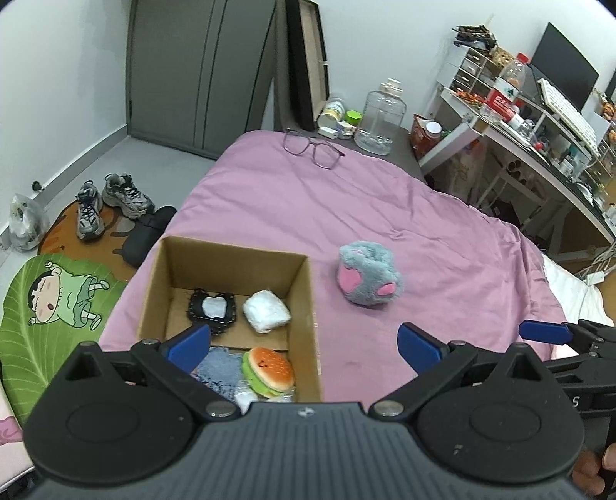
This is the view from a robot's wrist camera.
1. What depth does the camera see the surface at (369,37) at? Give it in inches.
Around 31.8 inches.
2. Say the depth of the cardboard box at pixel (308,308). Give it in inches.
Around 10.6 inches.
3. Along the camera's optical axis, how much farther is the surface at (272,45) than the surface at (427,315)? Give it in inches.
Around 19.2 inches.
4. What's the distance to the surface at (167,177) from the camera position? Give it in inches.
Around 45.2 inches.
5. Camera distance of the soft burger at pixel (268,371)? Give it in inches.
Around 10.3 inches.
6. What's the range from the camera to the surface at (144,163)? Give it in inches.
Around 46.1 inches.
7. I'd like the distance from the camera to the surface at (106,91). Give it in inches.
Around 37.6 inches.
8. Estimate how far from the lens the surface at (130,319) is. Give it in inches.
Around 11.1 inches.
